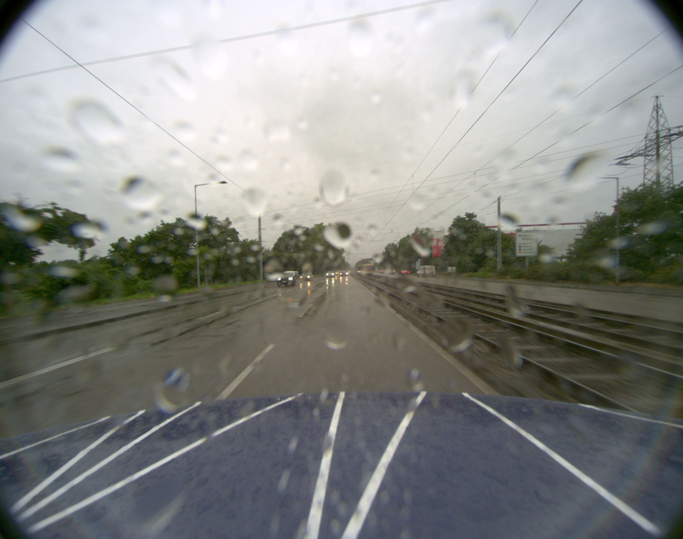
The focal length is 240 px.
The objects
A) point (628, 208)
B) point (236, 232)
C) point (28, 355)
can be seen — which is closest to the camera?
point (28, 355)

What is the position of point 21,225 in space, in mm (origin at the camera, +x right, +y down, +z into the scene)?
(-10471, -1503, 7816)

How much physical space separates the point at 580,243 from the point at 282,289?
106ft

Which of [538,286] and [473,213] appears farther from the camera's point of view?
[473,213]

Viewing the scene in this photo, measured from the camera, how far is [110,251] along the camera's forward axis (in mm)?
22705

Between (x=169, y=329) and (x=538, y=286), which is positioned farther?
(x=538, y=286)

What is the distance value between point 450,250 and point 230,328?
198ft

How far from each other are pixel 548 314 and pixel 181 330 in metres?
12.4

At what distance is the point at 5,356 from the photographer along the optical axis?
5319 mm

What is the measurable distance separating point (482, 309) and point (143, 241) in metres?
27.4

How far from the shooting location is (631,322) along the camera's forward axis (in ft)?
22.9

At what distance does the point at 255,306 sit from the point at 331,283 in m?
16.8

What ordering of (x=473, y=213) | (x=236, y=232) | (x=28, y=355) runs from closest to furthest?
(x=28, y=355), (x=236, y=232), (x=473, y=213)

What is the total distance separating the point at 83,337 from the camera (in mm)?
6772

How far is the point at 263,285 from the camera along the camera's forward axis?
2629cm

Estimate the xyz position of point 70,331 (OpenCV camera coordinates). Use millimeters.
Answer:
(-8087, 1755, 7114)

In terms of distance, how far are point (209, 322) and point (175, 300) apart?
24.2 feet

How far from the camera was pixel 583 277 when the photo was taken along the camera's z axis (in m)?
21.6

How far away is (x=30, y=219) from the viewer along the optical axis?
26.6 feet

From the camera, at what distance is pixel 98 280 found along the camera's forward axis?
14.1 meters

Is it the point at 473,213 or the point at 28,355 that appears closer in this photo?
the point at 28,355

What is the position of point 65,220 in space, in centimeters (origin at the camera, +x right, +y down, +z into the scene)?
(-1082, -202, 935)

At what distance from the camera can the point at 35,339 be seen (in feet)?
20.7
